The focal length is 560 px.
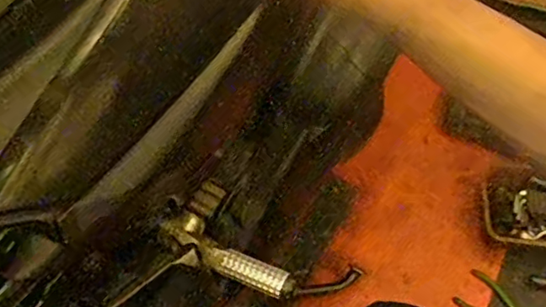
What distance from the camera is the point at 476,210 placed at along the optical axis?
3.038 feet

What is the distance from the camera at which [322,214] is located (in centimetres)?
92.6

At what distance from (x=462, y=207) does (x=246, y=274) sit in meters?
0.542

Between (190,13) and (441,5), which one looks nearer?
(441,5)

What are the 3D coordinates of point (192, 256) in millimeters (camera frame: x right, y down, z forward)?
(-72, 93, 508)

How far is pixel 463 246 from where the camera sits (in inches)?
36.48

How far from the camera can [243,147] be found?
90.7 cm

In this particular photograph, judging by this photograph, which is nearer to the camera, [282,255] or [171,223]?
[171,223]

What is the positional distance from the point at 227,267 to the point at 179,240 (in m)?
0.049

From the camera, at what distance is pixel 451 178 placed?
3.056 feet

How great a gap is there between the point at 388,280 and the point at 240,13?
0.598 meters

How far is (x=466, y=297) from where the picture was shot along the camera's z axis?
0.892 m

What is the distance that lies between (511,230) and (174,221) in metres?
0.634

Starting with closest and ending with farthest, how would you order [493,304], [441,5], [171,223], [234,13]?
[441,5], [234,13], [171,223], [493,304]

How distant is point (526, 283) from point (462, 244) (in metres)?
0.121

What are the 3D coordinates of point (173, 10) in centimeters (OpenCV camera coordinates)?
(-7.7, -11.1, 44.5)

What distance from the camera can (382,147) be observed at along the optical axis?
957mm

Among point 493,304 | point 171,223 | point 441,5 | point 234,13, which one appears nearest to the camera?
point 441,5

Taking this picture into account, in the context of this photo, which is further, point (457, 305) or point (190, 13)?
point (457, 305)

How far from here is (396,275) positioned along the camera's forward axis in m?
0.910

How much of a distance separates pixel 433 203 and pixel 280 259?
0.905ft

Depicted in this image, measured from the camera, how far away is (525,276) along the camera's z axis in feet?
2.980

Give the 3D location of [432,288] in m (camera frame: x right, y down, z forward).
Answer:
(0.261, 0.221, 0.902)
